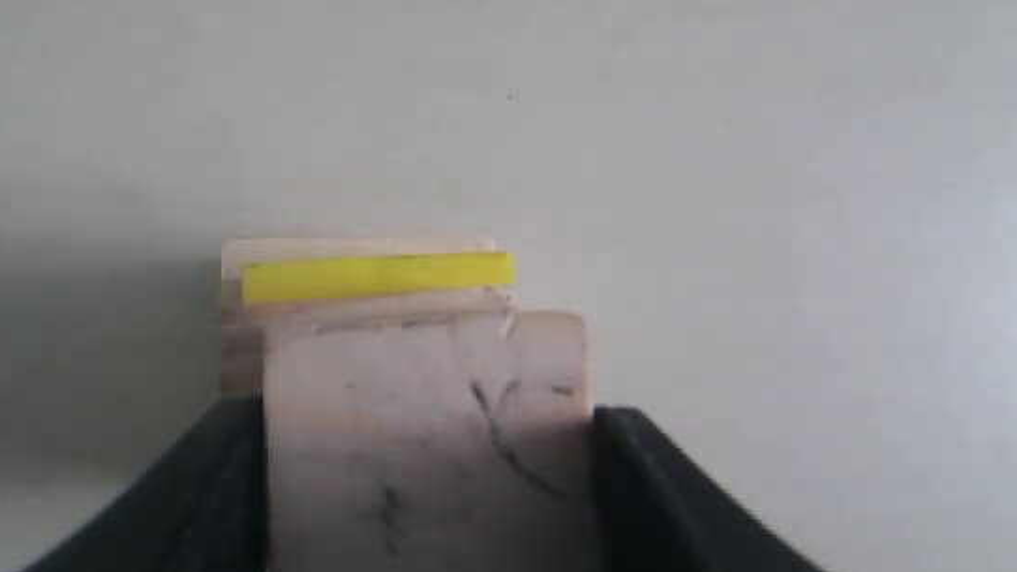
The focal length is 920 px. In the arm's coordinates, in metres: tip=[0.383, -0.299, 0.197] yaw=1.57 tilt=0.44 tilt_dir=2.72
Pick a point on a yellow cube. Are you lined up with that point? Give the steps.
Yellow cube: at (376, 280)
Going straight down, the gripper lands at: (440, 472)
Offset right in the picture ≈ 0.002 m
Offset up in the picture ≈ 0.023 m
Picture right, in the arm's axes = (cos(yaw), sin(yaw)) = (cos(1.57), sin(1.57)) = (0.001, 1.000)
Picture up, in the arm's axes = (-sin(yaw), cos(yaw)) = (-1.000, 0.001)
Move = offset right × picture right + offset up × picture up = 0.002 × (0.001, 1.000) + 0.023 × (-1.000, 0.001) = (-0.023, 0.002) m
Target = tip + move = (0.383, -0.299) + (-0.023, 0.002) = (0.360, -0.297) m
Length of the move = √((-0.023)² + 0.002²) = 0.023 m
Lined up (within 0.02 m)? 0.023 ≥ 0.02, so no
